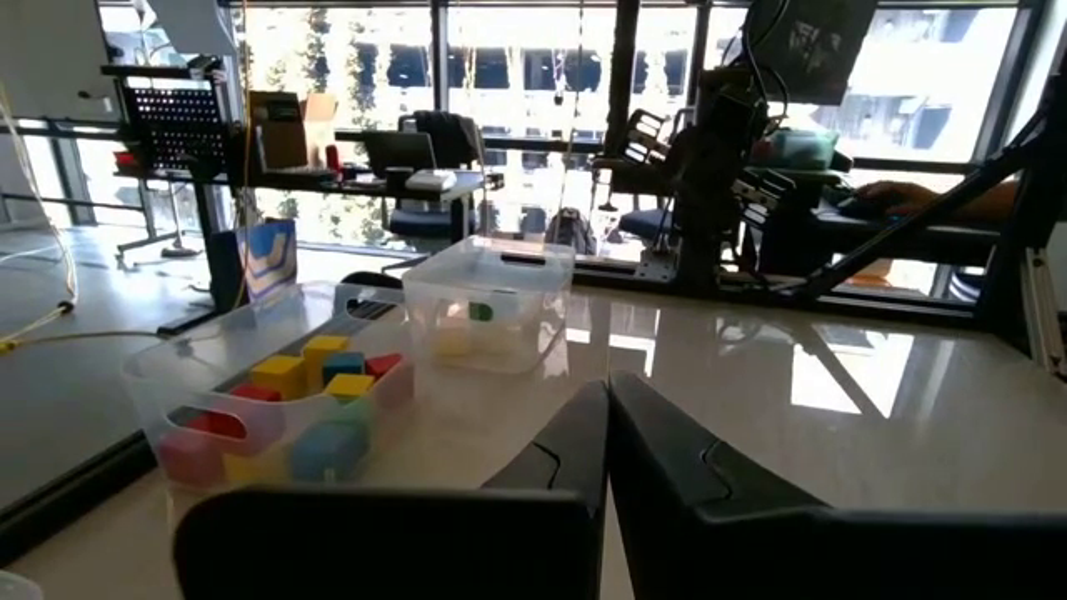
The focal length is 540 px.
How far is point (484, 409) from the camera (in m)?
0.448
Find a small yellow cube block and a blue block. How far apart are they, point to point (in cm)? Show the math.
Small yellow cube block: at (350, 385), depth ≈ 39.6 cm
Blue block: at (330, 447), depth ≈ 33.4 cm
Difference across the image ≈ 3.1 cm
Depth difference = 39.6 − 33.4 = 6.2 cm
Straight-line distance = √(difference across the image² + depth difference²) = √(3.1² + 6.2²) = 6.9 cm
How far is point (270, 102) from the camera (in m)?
2.352
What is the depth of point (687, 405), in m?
0.464
